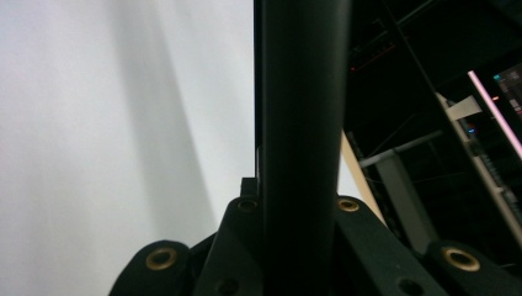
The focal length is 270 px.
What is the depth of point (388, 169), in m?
1.598
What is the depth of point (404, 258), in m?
0.055
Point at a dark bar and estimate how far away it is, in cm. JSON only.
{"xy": [305, 25], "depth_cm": 4.1}
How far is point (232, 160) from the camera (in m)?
0.255
